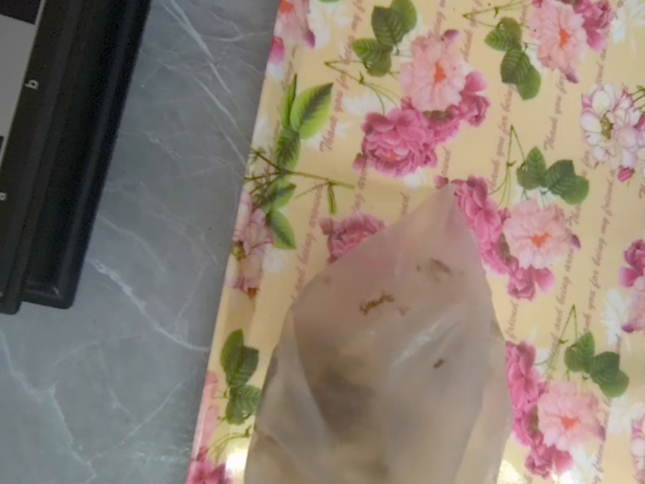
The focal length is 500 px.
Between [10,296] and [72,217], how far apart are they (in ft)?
0.135

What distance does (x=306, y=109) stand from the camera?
222 mm

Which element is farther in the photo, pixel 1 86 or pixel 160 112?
pixel 160 112

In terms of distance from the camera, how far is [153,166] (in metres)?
0.224

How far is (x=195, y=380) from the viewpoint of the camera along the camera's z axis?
0.710ft

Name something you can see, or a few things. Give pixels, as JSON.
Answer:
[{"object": "bag", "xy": [389, 388]}]

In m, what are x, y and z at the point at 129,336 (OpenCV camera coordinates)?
(-0.073, 0.036, 0.218)

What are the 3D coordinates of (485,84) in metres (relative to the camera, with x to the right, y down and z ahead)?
(0.076, -0.067, 0.221)

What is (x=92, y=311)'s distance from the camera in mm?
219

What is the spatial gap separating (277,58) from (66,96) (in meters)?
0.073

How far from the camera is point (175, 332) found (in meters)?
0.218

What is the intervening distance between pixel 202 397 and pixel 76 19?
12.8 cm

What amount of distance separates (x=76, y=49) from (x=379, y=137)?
109mm

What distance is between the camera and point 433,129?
21.9 cm

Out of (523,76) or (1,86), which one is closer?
(1,86)

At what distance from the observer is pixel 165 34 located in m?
0.228

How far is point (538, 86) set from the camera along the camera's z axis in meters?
0.221
